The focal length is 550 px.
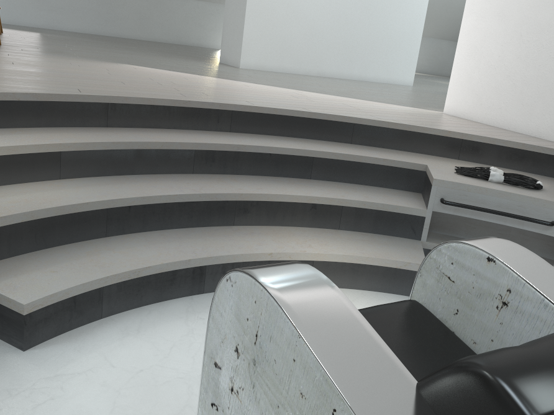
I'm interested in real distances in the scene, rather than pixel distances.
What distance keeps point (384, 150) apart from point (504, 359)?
2693 mm

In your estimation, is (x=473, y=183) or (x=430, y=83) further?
(x=430, y=83)

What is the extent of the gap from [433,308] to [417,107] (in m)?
3.34

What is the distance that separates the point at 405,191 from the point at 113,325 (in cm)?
183

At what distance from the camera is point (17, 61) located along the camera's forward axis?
157 inches

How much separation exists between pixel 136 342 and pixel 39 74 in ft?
7.22

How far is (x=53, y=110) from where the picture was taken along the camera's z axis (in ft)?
9.21

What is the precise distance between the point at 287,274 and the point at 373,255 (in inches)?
62.2

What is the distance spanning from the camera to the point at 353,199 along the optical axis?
2890 millimetres

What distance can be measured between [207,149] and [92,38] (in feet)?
22.7

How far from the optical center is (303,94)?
4417 millimetres

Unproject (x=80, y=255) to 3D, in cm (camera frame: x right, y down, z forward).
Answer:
(-79, 19, 224)

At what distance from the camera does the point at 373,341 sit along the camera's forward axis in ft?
3.24

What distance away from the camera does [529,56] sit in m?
3.69

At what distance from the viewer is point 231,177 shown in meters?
3.01

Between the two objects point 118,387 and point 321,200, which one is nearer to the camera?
point 118,387

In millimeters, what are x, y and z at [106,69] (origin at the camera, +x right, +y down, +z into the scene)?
(-1323, -1071, 4271)

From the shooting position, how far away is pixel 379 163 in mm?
3175

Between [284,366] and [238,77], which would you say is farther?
[238,77]

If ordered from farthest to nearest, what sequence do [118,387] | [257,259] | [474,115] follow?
[474,115]
[257,259]
[118,387]

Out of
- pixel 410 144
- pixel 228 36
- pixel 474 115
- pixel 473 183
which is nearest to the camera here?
pixel 473 183

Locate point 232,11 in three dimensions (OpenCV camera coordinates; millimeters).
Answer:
(-545, -2407, 6675)

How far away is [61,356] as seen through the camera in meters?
1.87
